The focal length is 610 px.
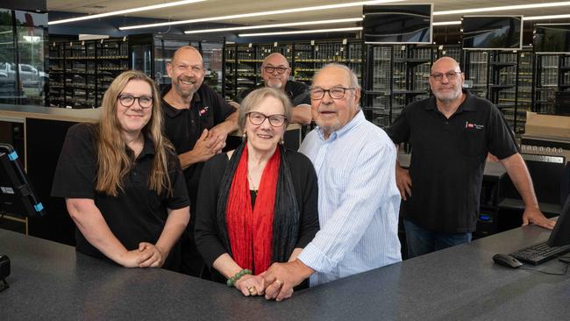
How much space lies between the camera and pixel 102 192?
92.8 inches

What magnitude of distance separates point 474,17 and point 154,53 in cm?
482

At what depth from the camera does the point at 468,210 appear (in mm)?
3480

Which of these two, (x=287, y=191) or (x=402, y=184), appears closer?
(x=287, y=191)

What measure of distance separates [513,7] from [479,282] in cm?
1376

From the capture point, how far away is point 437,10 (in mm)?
15688

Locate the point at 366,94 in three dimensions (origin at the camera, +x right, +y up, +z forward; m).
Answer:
(1.12, 0.91, 8.36)

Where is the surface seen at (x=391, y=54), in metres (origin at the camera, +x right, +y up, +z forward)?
(1.47, 1.46, 8.37)

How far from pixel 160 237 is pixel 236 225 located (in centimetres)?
44

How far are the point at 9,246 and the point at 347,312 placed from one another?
1.50 meters

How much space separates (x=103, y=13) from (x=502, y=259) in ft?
57.6

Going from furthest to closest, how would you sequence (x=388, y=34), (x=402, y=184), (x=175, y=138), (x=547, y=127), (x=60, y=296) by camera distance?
(x=388, y=34), (x=547, y=127), (x=402, y=184), (x=175, y=138), (x=60, y=296)

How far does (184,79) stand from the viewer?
10.2 feet

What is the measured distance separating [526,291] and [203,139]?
1683mm

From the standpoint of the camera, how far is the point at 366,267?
7.70 ft

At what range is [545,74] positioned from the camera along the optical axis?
464 inches

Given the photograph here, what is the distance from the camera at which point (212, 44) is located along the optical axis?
30.6ft

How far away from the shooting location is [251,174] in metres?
2.25

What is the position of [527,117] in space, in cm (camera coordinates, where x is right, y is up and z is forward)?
(242, 42, 607)

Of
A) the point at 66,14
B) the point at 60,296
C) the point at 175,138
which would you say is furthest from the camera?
the point at 66,14

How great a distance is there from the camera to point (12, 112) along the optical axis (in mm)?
3883

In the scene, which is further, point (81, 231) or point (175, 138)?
point (175, 138)

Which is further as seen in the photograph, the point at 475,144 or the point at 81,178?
the point at 475,144
